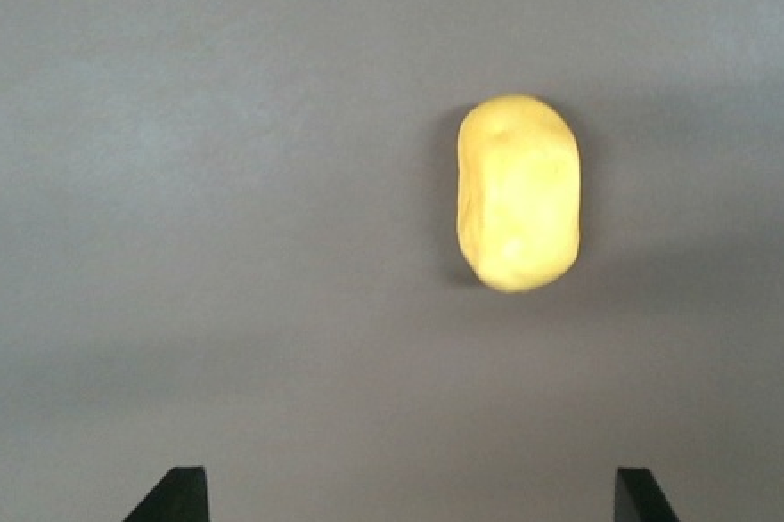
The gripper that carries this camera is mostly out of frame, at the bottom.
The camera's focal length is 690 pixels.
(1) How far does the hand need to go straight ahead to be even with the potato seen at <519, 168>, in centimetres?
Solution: 15.8 centimetres
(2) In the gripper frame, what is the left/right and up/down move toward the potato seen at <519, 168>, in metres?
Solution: right: 0.039 metres, up: 0.086 metres
